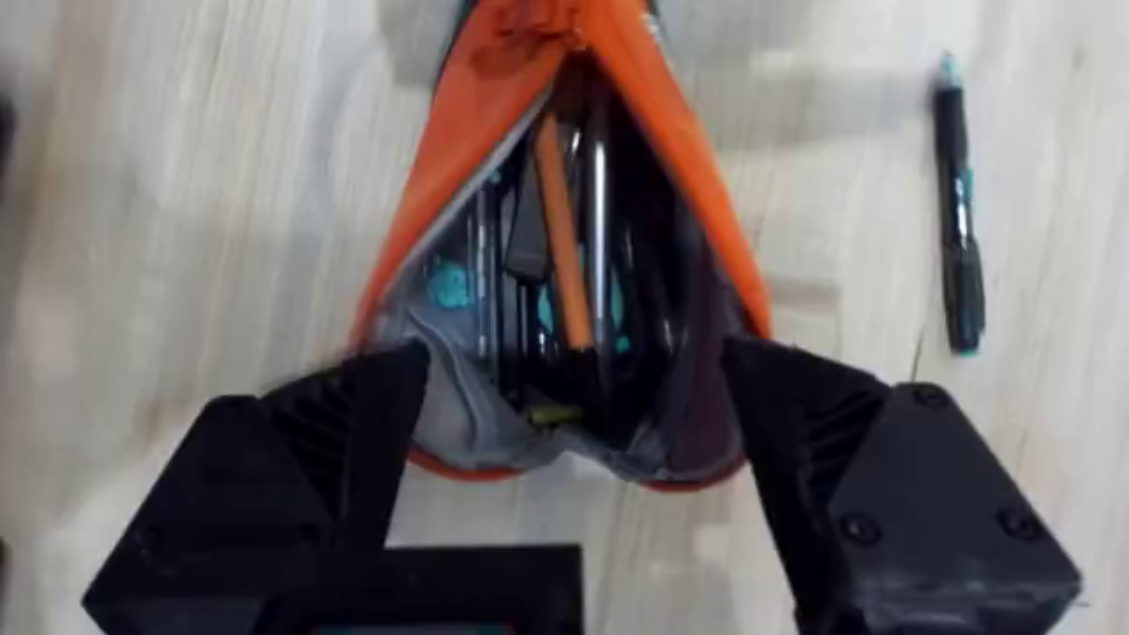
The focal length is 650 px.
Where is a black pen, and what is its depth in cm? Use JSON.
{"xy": [955, 170], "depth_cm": 30.7}
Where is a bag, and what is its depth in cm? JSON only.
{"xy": [547, 55], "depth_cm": 21.7}
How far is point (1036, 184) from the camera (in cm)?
32.1
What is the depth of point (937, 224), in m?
0.314
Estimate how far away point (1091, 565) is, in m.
0.327
